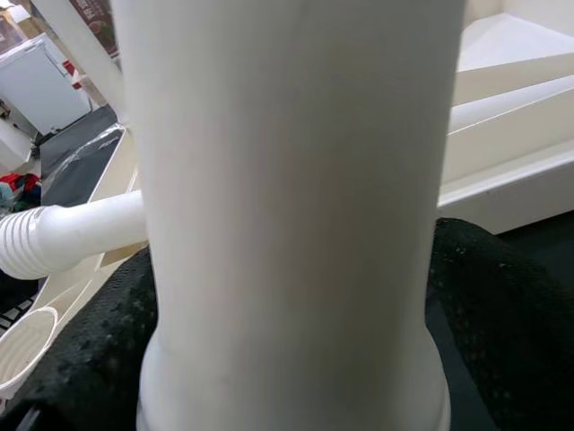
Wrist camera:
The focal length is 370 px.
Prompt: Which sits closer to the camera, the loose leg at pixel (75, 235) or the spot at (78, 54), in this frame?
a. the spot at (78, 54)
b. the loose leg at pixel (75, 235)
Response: b

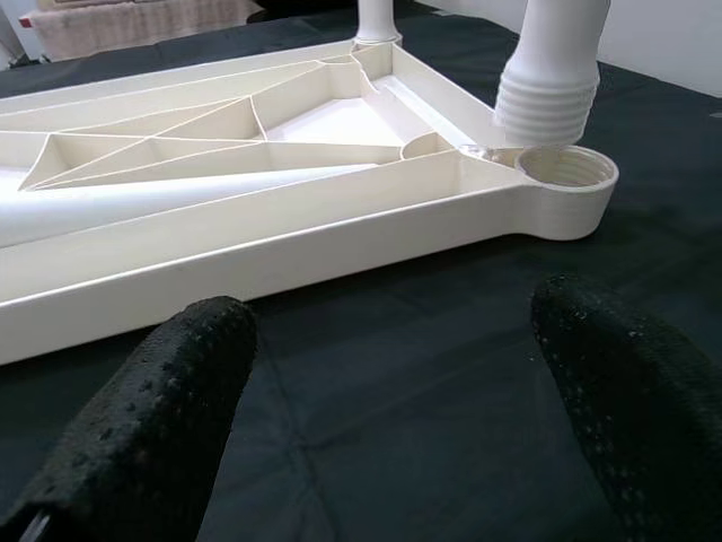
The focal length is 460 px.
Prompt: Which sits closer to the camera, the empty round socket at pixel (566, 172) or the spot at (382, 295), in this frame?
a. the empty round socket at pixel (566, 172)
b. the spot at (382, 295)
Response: b

